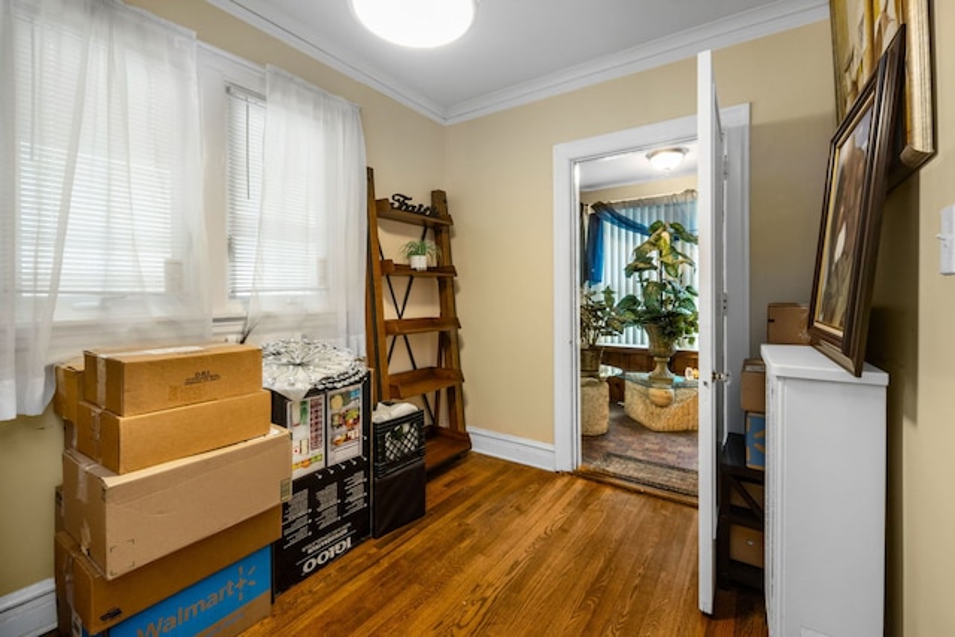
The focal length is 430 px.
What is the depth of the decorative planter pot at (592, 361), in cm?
419.5
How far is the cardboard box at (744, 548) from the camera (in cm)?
173.9
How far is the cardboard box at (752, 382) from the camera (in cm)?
172.9
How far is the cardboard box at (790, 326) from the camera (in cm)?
189.6
